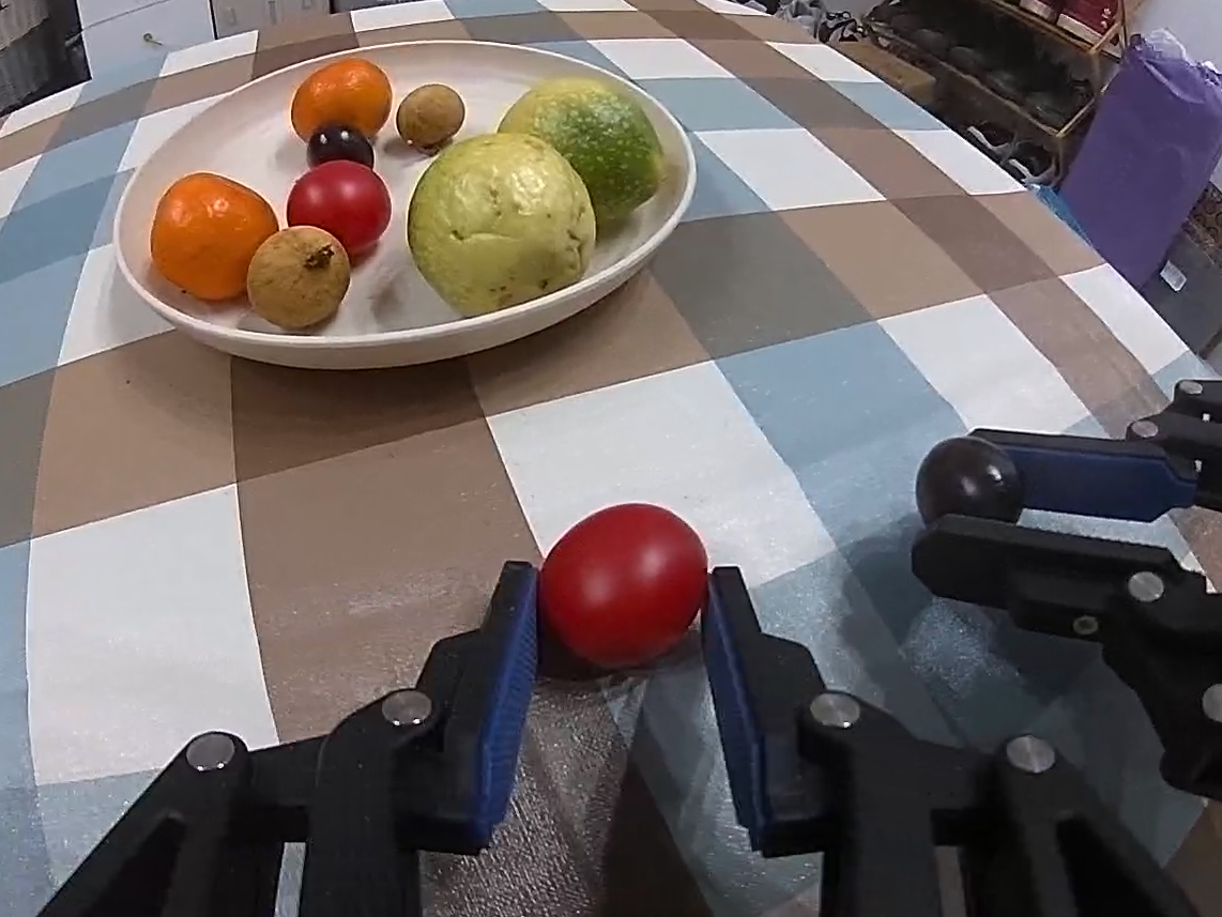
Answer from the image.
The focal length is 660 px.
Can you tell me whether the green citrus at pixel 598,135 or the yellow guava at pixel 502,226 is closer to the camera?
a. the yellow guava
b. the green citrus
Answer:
a
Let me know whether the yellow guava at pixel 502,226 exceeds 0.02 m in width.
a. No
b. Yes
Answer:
b
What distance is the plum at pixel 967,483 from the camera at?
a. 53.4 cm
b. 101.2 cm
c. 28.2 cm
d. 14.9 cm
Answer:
d
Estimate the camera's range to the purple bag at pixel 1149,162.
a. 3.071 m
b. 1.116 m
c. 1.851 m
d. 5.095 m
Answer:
b
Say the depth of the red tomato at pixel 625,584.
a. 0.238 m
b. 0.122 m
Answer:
b
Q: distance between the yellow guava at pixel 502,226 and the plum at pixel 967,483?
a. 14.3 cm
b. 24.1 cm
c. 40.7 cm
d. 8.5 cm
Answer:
a
